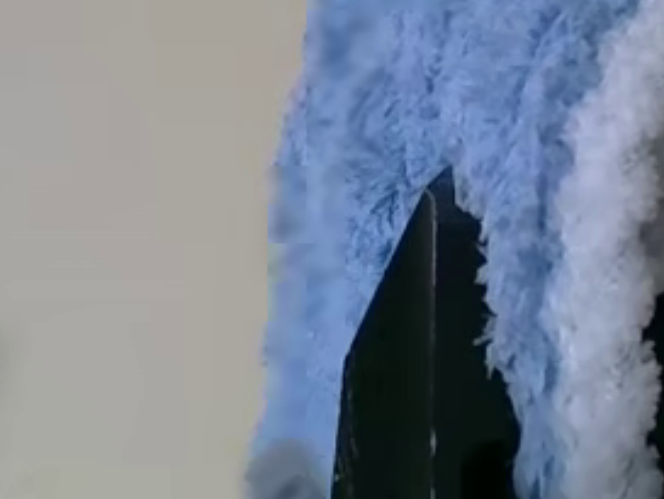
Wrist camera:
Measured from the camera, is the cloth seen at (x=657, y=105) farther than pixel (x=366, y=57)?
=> No
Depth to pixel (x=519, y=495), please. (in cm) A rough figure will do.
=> 8 centimetres
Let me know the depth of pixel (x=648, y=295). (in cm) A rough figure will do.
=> 8 centimetres
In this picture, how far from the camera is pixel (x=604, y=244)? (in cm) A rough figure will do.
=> 8 centimetres
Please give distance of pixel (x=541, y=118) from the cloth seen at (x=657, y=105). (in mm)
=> 11 millimetres
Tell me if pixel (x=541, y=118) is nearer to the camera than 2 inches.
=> No
